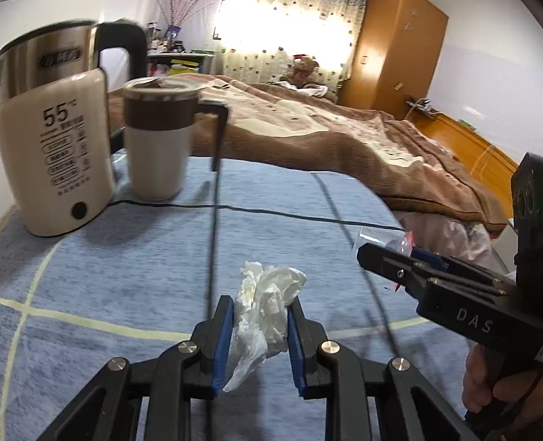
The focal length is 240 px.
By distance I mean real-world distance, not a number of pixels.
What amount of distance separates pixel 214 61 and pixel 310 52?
103.0 centimetres

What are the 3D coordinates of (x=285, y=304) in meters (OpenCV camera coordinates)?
(0.007, 0.039, 0.107)

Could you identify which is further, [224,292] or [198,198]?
[198,198]

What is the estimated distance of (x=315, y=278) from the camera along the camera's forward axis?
22.2 cm

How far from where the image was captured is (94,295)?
5.68 inches

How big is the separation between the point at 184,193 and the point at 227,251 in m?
0.110

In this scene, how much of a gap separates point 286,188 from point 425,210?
0.501 m

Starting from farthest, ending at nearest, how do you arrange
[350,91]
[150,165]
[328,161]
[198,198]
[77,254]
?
[350,91], [328,161], [198,198], [150,165], [77,254]

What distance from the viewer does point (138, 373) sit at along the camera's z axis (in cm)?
5.8

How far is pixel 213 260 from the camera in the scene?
0.684 feet

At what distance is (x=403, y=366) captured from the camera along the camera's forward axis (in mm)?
59

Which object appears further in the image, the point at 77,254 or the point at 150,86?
the point at 150,86

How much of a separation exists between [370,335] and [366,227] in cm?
17.1

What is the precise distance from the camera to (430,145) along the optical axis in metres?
1.320

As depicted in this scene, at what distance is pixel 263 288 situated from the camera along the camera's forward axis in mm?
112

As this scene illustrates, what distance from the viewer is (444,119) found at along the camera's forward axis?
1.413 metres

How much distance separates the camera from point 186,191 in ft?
0.935

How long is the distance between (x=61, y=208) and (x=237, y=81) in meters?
1.521

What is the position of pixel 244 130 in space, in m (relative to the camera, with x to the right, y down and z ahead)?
(-0.063, -0.219, 0.544)

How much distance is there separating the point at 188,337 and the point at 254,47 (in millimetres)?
2729

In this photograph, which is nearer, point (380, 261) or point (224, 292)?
point (380, 261)

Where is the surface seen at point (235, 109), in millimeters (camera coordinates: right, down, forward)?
(-137, -442, 860)

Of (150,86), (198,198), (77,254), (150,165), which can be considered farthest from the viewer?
(198,198)
